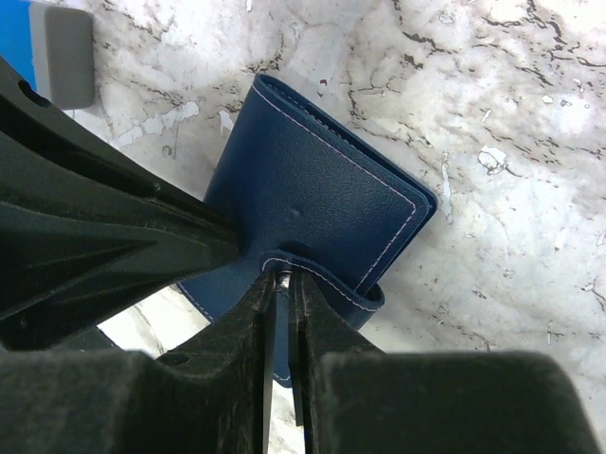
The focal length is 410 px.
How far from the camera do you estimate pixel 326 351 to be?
77 mm

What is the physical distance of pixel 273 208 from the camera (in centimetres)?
15.0

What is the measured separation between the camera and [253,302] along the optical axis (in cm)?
10.9

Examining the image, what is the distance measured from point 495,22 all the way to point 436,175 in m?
0.046

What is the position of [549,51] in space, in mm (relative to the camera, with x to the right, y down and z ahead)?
(66, -47, 110)

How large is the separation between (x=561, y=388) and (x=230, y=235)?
0.423 feet

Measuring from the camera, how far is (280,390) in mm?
202

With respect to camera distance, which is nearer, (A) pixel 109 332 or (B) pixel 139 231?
(B) pixel 139 231

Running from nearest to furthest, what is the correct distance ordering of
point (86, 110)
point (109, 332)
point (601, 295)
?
point (601, 295)
point (86, 110)
point (109, 332)

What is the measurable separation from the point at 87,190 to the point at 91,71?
0.373 ft

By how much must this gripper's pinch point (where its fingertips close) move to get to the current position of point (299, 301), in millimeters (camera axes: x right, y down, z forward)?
(6, 1, -37)

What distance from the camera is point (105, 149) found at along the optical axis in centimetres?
12.5

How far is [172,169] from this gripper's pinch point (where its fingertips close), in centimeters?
8.1

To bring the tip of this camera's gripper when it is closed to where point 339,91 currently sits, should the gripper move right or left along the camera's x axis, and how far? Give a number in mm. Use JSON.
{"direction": "right", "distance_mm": 19}

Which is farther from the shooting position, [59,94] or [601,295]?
[59,94]

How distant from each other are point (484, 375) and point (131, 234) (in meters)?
0.114

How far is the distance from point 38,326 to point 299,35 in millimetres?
129

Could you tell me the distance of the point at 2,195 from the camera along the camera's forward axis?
0.088 meters

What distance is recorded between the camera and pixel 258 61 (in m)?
0.151

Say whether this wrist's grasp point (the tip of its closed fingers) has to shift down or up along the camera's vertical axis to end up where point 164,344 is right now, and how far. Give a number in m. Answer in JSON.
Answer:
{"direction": "down", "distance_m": 0.049}

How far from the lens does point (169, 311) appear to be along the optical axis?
22.4 cm

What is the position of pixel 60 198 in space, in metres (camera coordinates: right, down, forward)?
(-0.059, -0.007, 0.100)

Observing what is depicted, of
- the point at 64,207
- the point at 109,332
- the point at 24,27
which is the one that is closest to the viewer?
the point at 64,207

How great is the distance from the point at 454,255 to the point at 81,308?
12.7 centimetres

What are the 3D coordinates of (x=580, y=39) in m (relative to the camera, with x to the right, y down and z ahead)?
(0.072, -0.049, 0.106)

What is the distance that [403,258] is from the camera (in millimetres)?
148
